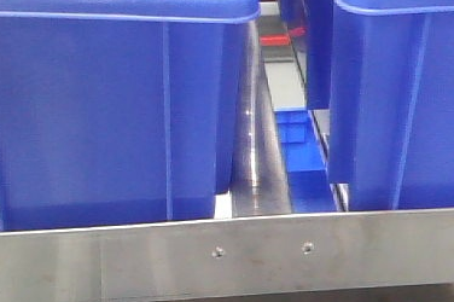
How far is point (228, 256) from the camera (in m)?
0.38
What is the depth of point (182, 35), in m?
0.31
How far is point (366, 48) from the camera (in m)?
0.32
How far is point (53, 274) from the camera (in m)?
0.38
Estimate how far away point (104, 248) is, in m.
0.37
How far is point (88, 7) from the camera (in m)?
0.28
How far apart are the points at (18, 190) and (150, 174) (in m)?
0.08
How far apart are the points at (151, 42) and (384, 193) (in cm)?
17.5
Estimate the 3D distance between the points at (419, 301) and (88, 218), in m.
0.24
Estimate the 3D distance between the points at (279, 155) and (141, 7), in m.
0.18
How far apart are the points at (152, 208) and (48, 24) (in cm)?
13.0
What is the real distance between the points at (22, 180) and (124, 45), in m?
0.11
